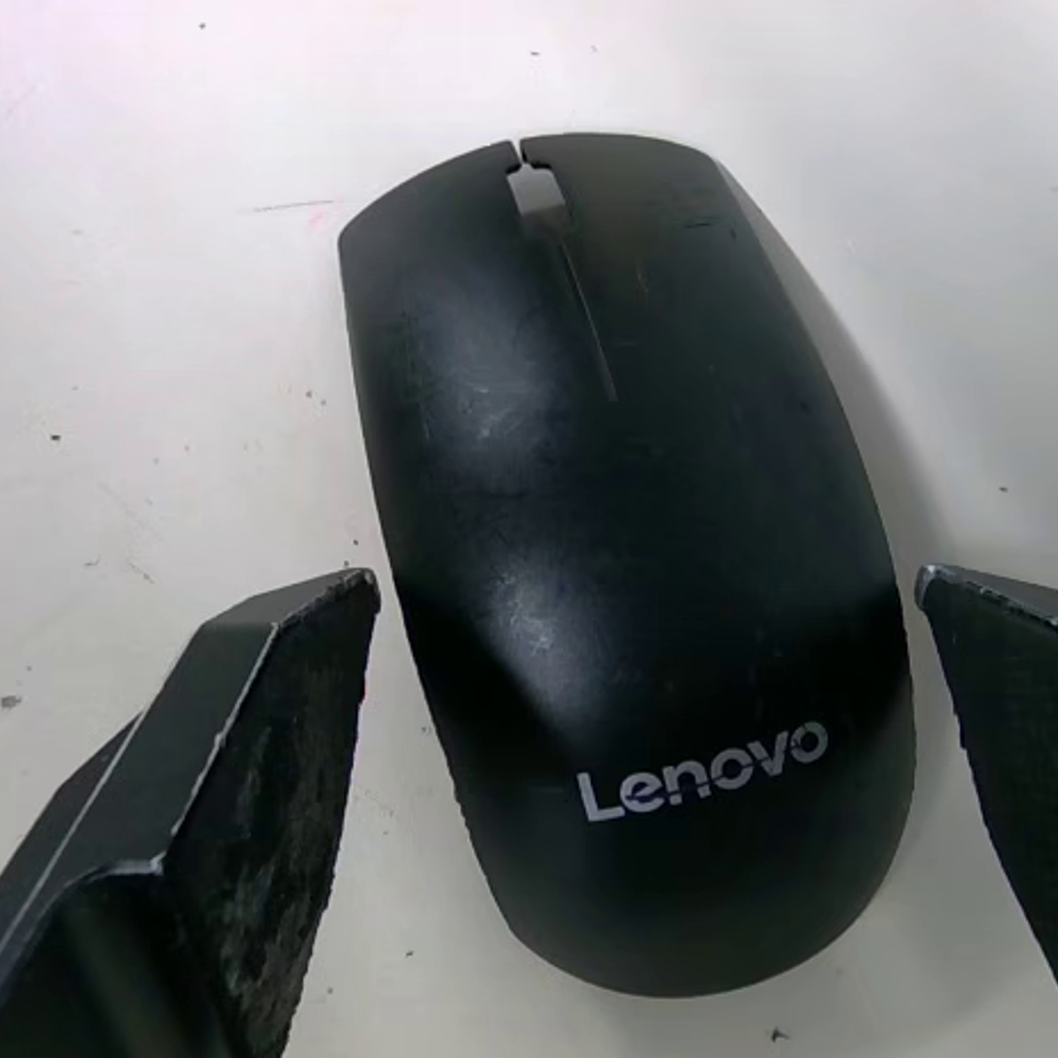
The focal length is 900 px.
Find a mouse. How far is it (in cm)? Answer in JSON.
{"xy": [632, 525], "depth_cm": 9.4}
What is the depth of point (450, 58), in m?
0.14
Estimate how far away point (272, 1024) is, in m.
0.07
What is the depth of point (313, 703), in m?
0.08
